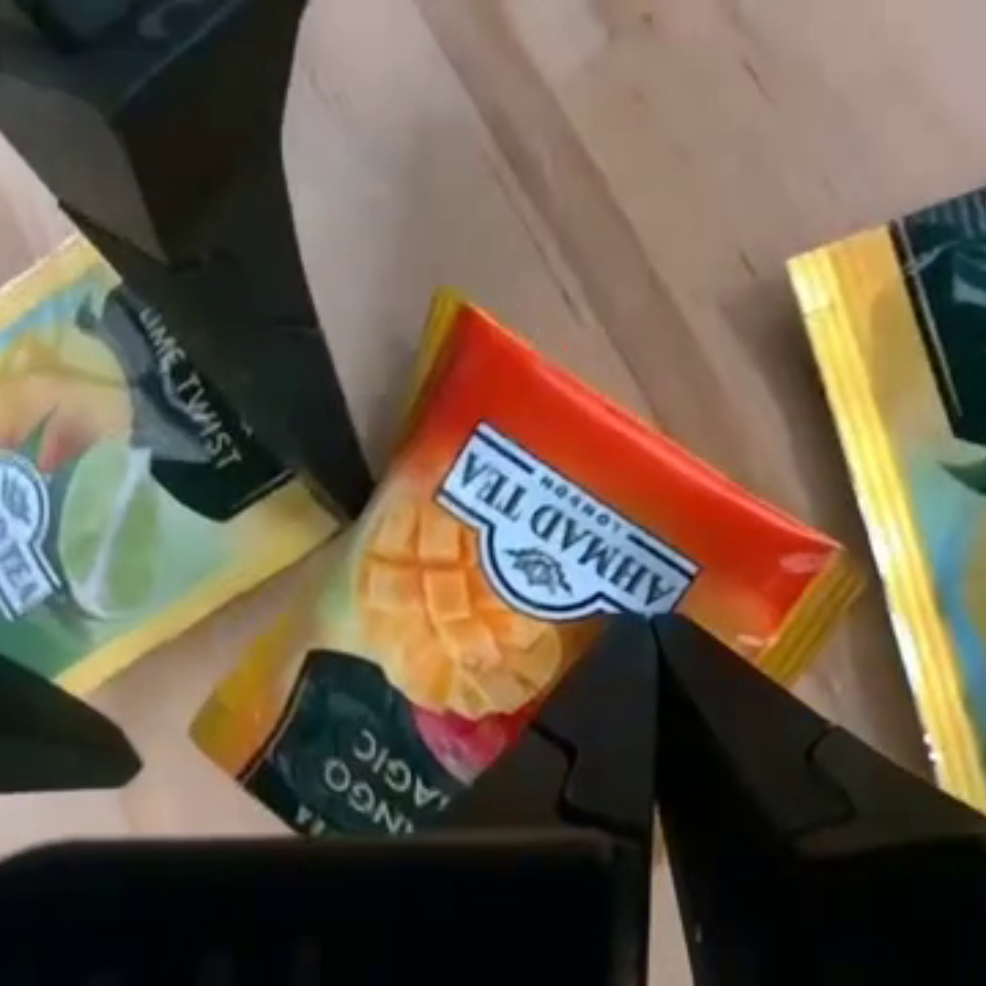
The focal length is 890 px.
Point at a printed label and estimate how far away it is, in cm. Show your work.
Pixel: (576, 562)
Edges: (517, 605), (590, 496)
Span in pixels = √((590 - 517)² + (605 - 496)²) = 131 px
Physical span ≈ 1.7 cm
Depth = focal length × physical span / span in pixels = 890 × 1.7 / 131 = 11.5 cm
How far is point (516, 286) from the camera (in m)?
0.119
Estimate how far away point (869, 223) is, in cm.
9.9
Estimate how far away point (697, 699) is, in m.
0.079
